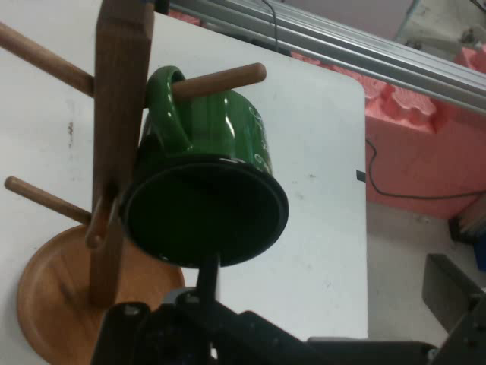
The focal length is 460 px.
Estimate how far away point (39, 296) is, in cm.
41.9
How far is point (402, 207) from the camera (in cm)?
144.7
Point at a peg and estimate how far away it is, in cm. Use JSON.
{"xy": [221, 80], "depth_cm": 21.8}
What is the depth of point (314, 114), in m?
0.68
